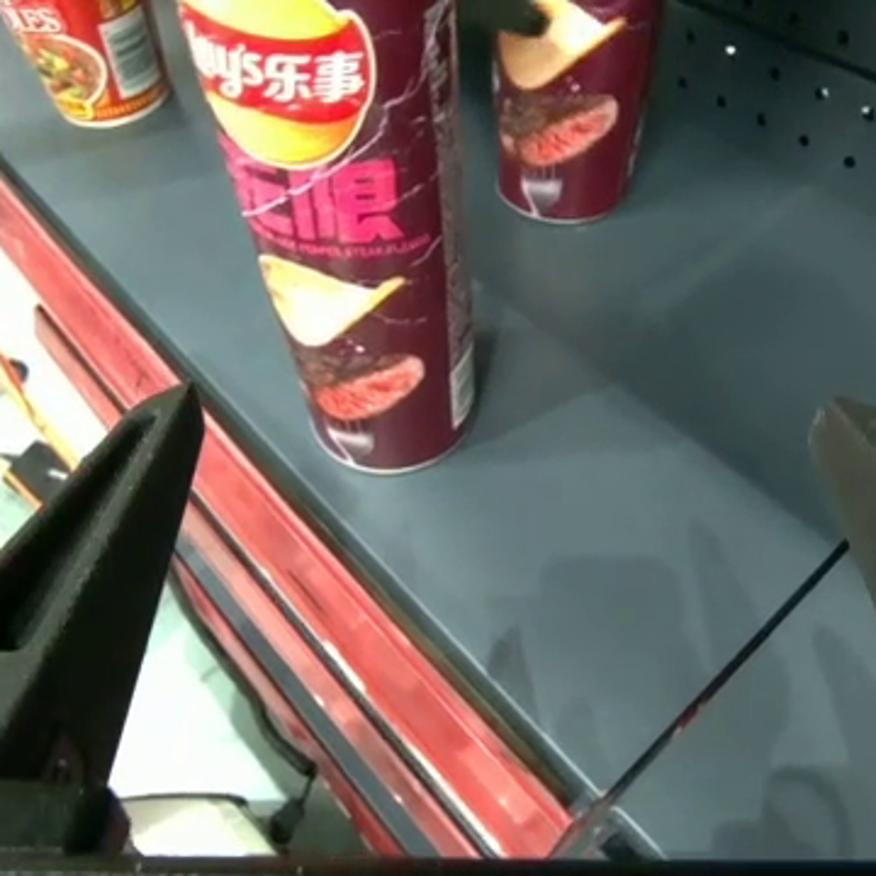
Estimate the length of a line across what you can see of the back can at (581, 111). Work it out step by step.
Real size: about 6.5 cm
Endpoints: (497, 111), (643, 111)
Size in pixels = 643 - 497 = 146 px
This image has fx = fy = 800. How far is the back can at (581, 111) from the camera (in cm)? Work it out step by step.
Distance = focal length * real size / size in pixels = 800 * 6.5 / 146 = 35.6 cm
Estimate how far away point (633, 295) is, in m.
0.362
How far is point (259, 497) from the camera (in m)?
0.326
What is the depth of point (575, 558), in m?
0.288
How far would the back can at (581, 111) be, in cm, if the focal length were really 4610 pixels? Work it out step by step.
Distance = focal length * real size / size in pixels = 4610 * 6.5 / 146 = 205.2 cm
